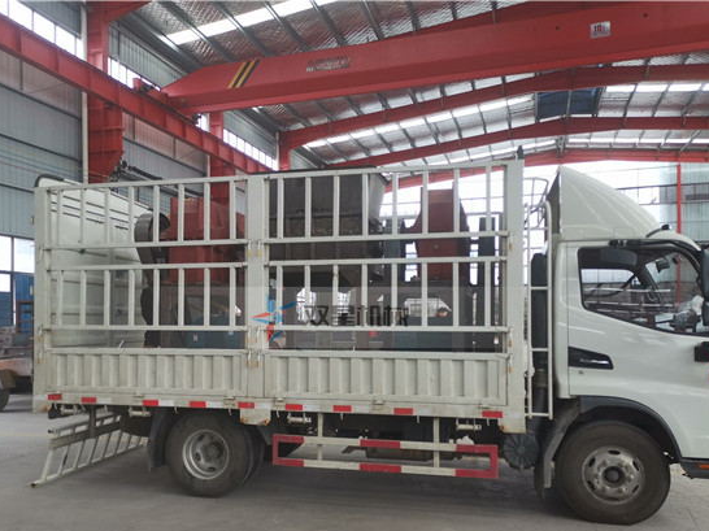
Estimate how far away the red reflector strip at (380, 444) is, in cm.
527.7
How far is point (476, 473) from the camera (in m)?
5.085
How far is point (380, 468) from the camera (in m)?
5.261
